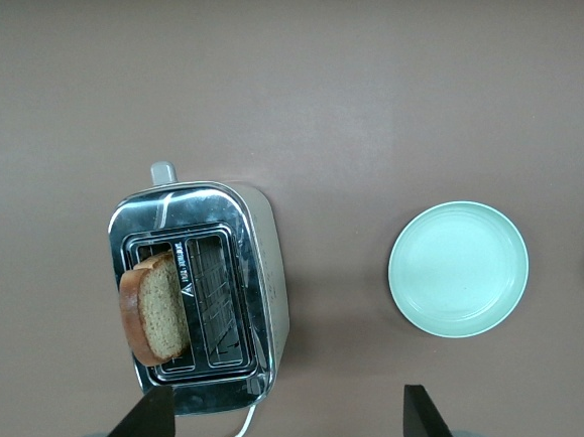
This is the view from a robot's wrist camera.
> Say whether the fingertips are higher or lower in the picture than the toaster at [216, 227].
In the picture, the fingertips appear lower than the toaster at [216, 227].
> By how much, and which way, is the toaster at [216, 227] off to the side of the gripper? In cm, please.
Estimate: 8.9 cm left.
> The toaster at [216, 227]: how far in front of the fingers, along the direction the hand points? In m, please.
Estimated 0.232 m.
